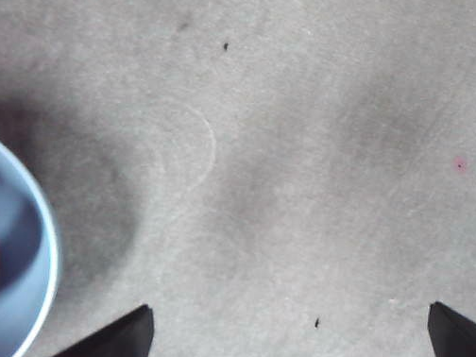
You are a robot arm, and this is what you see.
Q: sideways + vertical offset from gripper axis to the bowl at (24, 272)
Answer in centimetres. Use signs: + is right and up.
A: -13.0, -2.9
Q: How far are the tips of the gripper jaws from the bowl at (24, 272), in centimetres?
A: 15.5
